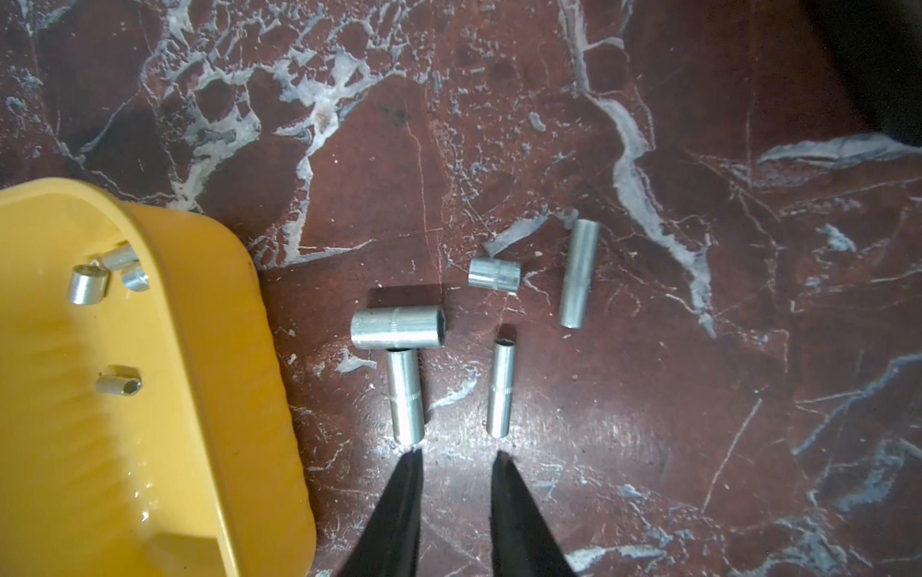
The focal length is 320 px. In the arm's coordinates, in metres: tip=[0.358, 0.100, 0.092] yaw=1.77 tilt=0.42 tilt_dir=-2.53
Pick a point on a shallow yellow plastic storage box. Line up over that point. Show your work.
Shallow yellow plastic storage box: pixel (155, 482)
Going straight down, the gripper lands at: (481, 371)
Error right in the picture ≈ -0.226 m
Error up in the picture ≈ -0.090 m
Picture right, in the arm's axes = (cos(yaw), sin(yaw)) = (cos(1.77), sin(1.77)) = (-0.198, 0.980)
Picture up, in the arm's axes = (-sin(yaw), cos(yaw)) = (-0.980, -0.198)
Move = error right × picture right + error up × picture up = -0.226 × (-0.198, 0.980) + (-0.090) × (-0.980, -0.198) = (0.133, -0.204) m
Target = tip + move = (0.358, 0.100) + (0.133, -0.204) = (0.491, -0.104) m
Distance to move = √(0.133² + (-0.204)²) = 0.244 m
Already lined up (within 0.02 m)? 0.244 ≥ 0.02, so no
